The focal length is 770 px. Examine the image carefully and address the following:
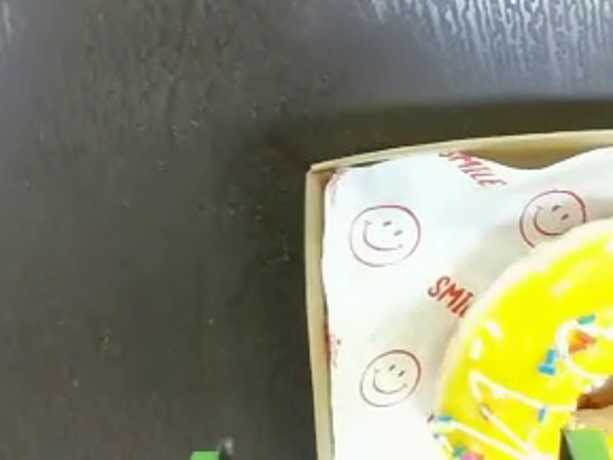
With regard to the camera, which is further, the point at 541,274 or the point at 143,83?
the point at 143,83

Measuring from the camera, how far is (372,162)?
0.556 feet

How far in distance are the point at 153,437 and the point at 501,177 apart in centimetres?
13.4

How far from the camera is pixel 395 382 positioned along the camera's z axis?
0.191m

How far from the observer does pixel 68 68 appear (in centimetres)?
19.2

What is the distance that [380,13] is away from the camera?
181 millimetres

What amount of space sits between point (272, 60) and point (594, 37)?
8.1 cm

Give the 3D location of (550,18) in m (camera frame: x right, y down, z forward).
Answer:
(0.059, -0.053, 0.177)

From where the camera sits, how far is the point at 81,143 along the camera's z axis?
0.654 feet

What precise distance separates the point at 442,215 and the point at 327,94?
0.042 meters

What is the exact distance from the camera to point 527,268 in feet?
0.567

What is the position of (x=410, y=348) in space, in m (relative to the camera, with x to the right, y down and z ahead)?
(0.025, 0.029, 0.188)

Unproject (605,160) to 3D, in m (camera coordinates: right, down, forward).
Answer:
(0.071, -0.017, 0.174)

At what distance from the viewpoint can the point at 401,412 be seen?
195mm

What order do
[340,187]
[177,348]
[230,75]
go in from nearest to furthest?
[340,187] → [230,75] → [177,348]

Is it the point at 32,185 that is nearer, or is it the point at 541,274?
the point at 541,274

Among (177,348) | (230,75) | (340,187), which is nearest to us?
(340,187)

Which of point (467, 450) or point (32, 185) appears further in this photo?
point (32, 185)

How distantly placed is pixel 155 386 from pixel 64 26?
10.7 centimetres

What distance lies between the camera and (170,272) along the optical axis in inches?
8.29

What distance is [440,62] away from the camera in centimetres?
18.4

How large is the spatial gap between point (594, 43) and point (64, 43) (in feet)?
0.444
